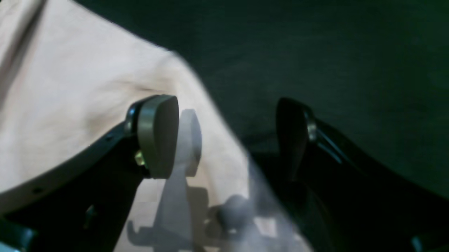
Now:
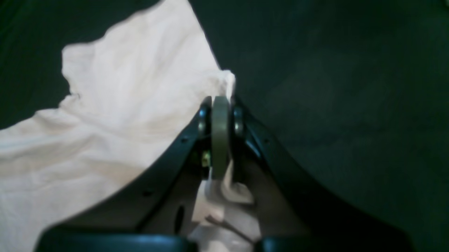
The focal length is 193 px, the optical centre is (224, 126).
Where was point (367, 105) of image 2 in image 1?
[315, 90]
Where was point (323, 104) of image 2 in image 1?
[261, 94]
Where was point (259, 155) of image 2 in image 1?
on the gripper
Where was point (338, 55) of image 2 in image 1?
[273, 28]
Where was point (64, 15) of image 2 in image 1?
out of view
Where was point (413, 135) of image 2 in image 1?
[374, 123]
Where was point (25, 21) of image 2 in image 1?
out of view
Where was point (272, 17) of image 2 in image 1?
out of view
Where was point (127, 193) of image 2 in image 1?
on the gripper
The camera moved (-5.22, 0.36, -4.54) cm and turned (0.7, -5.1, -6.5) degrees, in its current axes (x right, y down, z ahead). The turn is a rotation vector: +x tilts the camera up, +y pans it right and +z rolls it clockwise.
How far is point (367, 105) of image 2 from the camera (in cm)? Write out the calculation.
In image 1: (315, 90)
Lens distortion: small
Without the rotation = (315, 90) rotated by (-0.7, 5.1, 6.5) degrees = (340, 103)
Shift in x = 340 - 367 = -27 px
Pixels from centre = 340 - 224 = 116 px
Depth = (focal length * move right - pixels from centre * move ahead) / shift = (193 * (-5.22) - 116 * (-4.54)) / (-27) = (-1007.46 - (-526.64)) / (-27) = -480.82 / (-27) = 17.8 cm
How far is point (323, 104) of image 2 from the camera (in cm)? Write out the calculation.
In image 1: (261, 94)
Lens distortion: small
Without the rotation = (261, 94) rotated by (-0.7, 5.1, 6.5) degrees = (282, 101)
Shift in x = 282 - 323 = -41 px
Pixels from centre = 282 - 224 = 58 px
Depth = (focal length * move right - pixels from centre * move ahead) / shift = (193 * (-5.22) - 58 * (-4.54)) / (-41) = (-1007.46 - (-263.32)) / (-41) = -744.14 / (-41) = 18.1 cm
